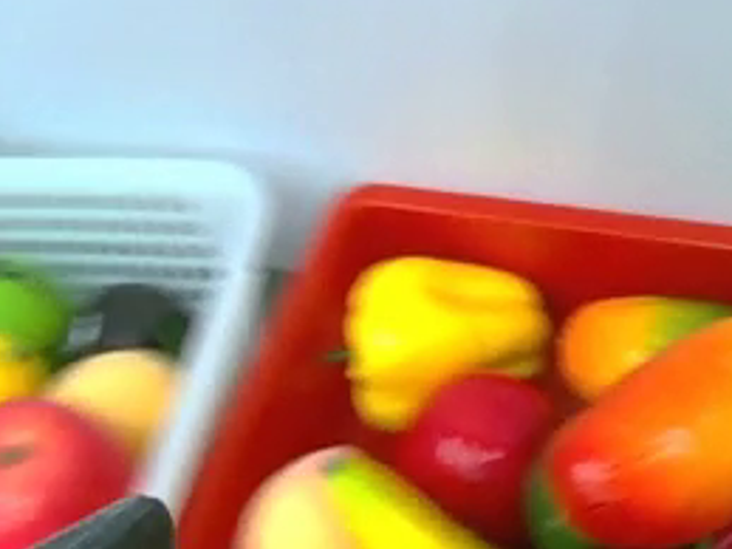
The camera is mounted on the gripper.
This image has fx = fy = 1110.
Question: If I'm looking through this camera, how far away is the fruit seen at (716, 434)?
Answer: roughly 327 millimeters

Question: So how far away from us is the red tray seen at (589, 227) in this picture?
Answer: roughly 484 millimeters

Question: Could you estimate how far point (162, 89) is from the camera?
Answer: roughly 559 millimeters

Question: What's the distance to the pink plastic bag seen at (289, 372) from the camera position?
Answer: I can't spot any pink plastic bag.

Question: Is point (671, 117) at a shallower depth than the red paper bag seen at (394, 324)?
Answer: No red paper bag in view, so I can't say.

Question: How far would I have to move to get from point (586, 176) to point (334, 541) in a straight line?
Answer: roughly 191 millimeters

